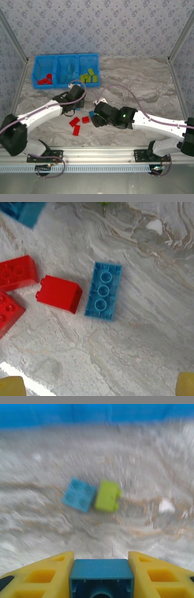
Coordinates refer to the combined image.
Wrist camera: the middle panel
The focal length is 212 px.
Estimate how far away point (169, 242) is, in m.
0.258
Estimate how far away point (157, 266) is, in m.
0.255
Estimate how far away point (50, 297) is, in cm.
22.9
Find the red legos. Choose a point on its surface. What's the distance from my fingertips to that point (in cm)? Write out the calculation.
Where the fingertips would meet: at (100, 384), depth ≈ 9.3 cm
Red legos: at (7, 275), depth ≈ 25.0 cm
Forward = object depth - fingertip depth = 25.0 - 9.3 = 15.7 cm
Right of the fingertips ≈ -10.8 cm
Down from the fingertips ≈ -7.0 cm
Distance = √(forward² + right² + down²) = √(15.7² + (-10.8)² + (-7.0)²) = 20.3 cm
